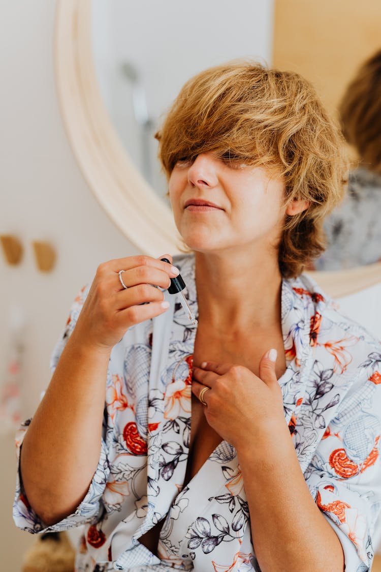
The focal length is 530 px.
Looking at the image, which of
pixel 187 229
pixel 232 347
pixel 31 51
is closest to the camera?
pixel 187 229

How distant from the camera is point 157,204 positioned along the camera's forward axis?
1397mm

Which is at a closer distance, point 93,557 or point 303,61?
point 93,557

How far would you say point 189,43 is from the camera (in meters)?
1.89

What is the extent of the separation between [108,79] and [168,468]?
1.41m

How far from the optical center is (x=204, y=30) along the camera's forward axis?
1.86 metres

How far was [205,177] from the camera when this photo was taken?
2.50ft

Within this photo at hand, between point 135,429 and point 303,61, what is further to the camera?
point 303,61

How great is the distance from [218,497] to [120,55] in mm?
1549

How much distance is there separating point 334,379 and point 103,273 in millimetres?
401

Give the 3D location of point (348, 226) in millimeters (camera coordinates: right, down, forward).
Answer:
(410, -155, 1382)

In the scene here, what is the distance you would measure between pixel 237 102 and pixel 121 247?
71 cm

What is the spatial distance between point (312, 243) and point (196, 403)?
1.16 feet

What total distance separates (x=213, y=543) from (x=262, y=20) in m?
1.46

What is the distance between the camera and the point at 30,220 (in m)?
1.54

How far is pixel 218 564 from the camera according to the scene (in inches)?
31.6

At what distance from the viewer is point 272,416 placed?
768 mm

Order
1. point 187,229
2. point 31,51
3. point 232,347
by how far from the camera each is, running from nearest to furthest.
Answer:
point 187,229, point 232,347, point 31,51

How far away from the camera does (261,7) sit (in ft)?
5.34

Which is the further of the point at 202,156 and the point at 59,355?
the point at 59,355

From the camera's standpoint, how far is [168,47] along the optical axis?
1910 mm

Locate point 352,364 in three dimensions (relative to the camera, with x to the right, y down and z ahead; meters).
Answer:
(0.26, 0.12, 0.85)

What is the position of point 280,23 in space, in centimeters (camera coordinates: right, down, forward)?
(26, -77, 155)
